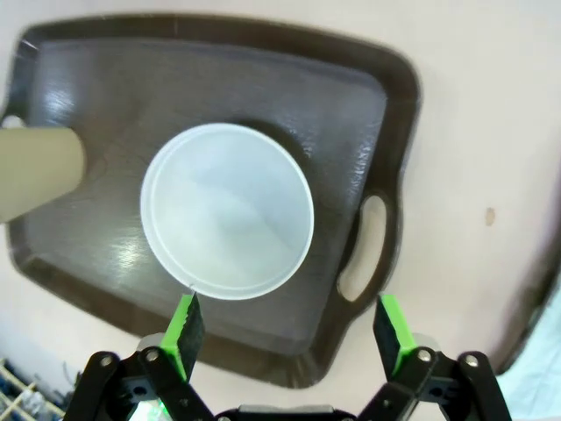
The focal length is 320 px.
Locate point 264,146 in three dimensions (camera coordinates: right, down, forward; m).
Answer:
(-0.012, -0.043, 0.189)

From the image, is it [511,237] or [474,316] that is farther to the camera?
[474,316]

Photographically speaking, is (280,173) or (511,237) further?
(511,237)

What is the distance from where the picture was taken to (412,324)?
26.2cm

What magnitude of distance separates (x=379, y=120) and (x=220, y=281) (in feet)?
0.53

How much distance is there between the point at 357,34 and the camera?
204mm

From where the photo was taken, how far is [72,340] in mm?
342

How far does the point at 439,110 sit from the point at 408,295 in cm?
15.3

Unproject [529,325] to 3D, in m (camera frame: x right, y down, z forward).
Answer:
(0.230, 0.101, 0.224)

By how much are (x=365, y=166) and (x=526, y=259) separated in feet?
0.58

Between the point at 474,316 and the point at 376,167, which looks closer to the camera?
the point at 376,167

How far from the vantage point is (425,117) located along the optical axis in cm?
21.4

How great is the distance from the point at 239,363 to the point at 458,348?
0.694 ft

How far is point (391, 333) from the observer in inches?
4.45

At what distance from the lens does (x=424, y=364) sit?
8.9cm

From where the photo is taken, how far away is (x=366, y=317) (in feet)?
0.87

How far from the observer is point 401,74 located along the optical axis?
189 mm

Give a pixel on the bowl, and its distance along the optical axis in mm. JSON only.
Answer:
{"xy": [228, 210], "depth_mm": 236}
